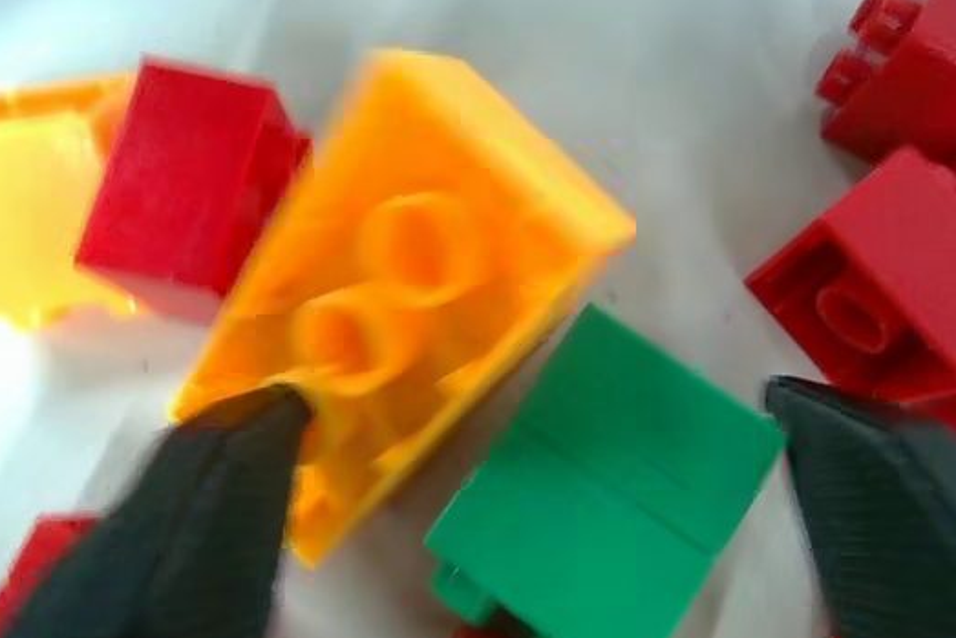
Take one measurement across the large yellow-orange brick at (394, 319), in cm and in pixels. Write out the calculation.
Real span ≈ 3.5 cm
Edges: (279, 211), (478, 399)
Apparent span = √((478 − 279)² + (399 − 211)²) = 274 px
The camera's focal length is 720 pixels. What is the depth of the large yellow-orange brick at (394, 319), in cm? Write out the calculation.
Distance from the camera = focal length × real span / apparent span = 720 × 3.5 / 274 = 9.2 cm
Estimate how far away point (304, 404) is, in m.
0.09
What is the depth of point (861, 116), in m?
0.12
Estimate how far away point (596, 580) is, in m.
0.09
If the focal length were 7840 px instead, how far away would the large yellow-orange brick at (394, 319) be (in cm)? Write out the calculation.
Distance from the camera = focal length × real span / apparent span = 7840 × 3.5 / 274 = 100.1 cm
